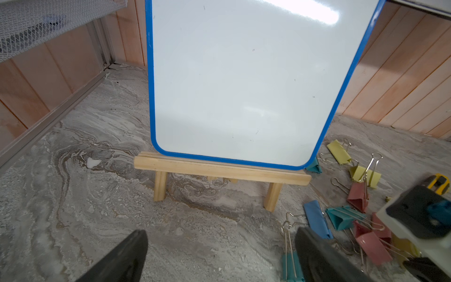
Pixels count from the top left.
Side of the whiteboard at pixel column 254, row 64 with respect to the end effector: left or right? right
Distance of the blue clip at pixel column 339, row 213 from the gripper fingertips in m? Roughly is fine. around 0.27 m
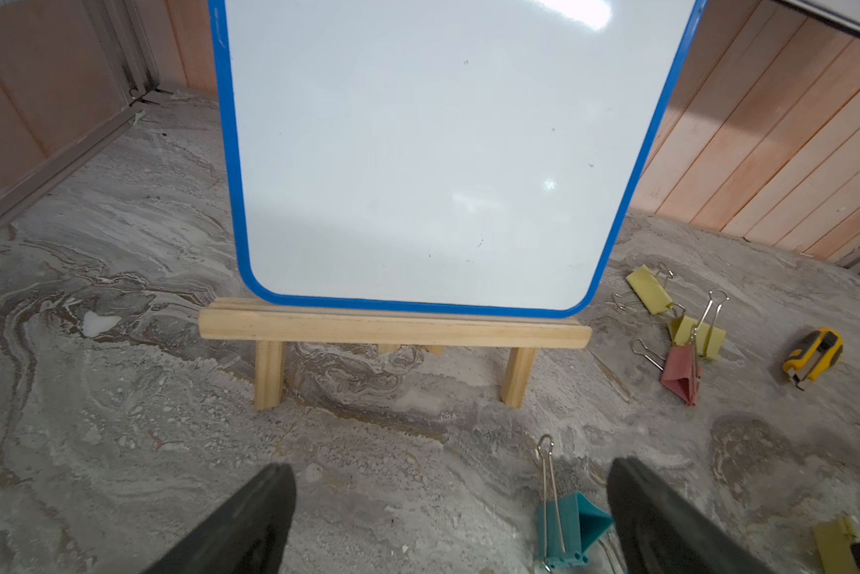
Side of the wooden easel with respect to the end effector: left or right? left
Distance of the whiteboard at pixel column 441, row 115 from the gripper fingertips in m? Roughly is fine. around 0.14 m
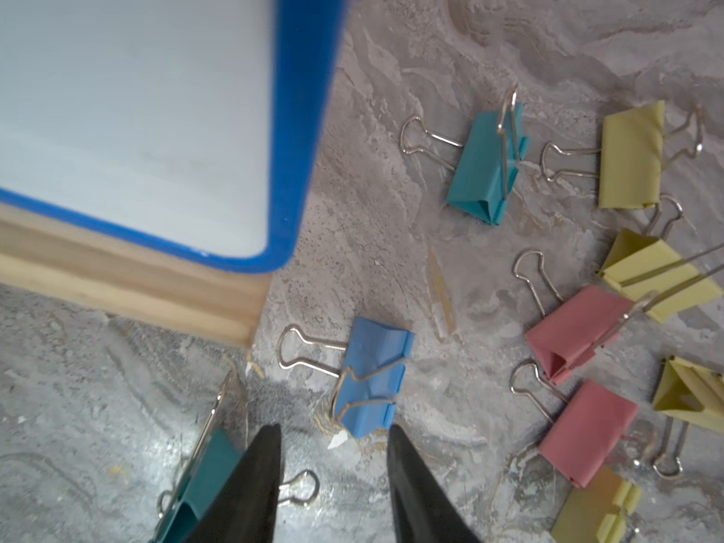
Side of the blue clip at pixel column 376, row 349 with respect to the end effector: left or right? right
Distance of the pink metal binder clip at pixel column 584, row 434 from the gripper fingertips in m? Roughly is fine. around 0.16 m
